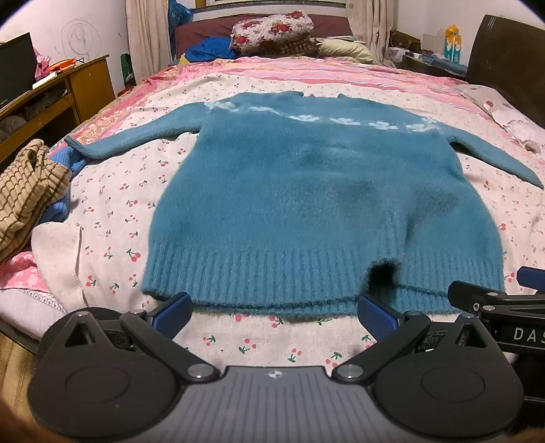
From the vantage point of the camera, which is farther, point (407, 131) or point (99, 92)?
point (99, 92)

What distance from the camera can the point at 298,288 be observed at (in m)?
0.204

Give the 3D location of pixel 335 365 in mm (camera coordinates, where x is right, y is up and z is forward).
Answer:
(46, -97, 169)

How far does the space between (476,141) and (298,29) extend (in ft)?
5.063

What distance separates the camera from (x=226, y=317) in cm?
20.1

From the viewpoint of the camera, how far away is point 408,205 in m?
0.204

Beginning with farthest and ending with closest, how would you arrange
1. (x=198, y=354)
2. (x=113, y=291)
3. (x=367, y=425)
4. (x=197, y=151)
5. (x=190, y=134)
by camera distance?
(x=190, y=134), (x=197, y=151), (x=113, y=291), (x=198, y=354), (x=367, y=425)

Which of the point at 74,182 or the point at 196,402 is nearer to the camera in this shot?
the point at 196,402

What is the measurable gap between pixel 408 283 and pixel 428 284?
2.1cm

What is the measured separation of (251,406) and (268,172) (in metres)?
0.272

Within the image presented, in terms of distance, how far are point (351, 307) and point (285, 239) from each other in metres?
0.086

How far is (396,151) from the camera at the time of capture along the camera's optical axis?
0.330 m

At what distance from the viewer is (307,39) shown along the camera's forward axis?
4.707 ft

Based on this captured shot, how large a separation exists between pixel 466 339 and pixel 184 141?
0.411 metres

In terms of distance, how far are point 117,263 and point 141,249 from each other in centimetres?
3.1

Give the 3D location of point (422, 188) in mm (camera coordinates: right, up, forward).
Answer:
(169, 53, 249)

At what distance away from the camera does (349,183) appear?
0.904 ft

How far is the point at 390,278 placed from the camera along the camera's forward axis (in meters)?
0.196

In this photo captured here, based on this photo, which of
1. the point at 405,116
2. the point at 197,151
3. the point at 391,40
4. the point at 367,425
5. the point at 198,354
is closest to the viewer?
the point at 367,425

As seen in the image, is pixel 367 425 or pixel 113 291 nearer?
pixel 367 425

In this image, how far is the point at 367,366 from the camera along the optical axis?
61 millimetres

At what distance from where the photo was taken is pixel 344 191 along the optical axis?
26.9 cm

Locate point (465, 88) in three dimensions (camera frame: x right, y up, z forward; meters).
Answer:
(0.900, 0.691, 0.779)
